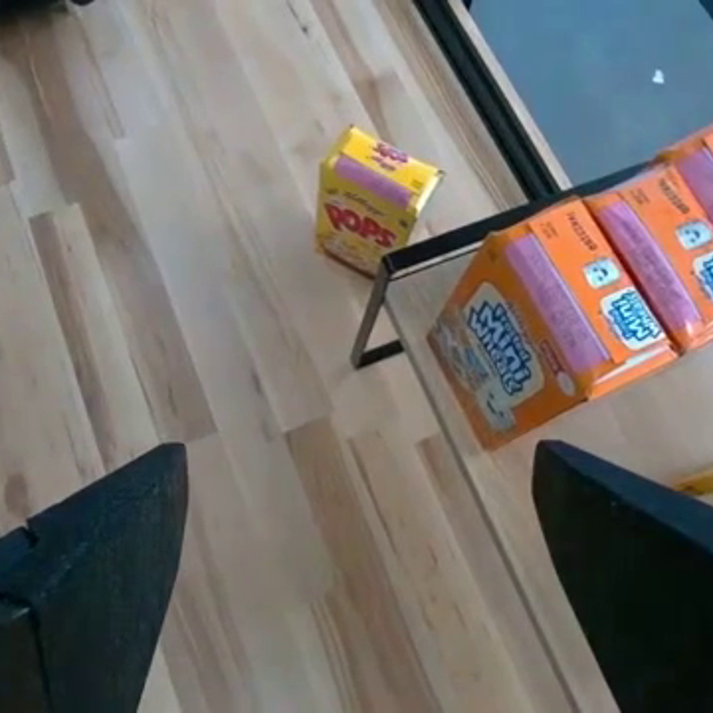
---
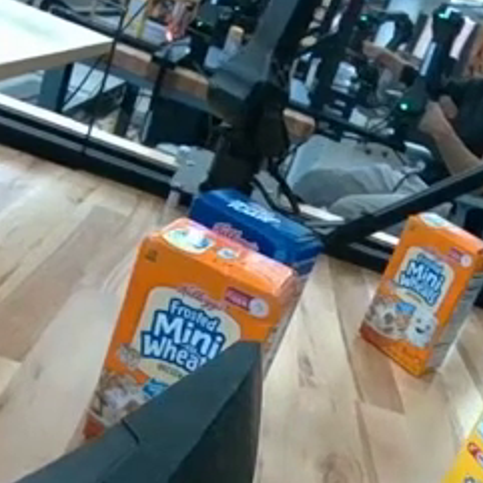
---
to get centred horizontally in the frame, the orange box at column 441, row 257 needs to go left.
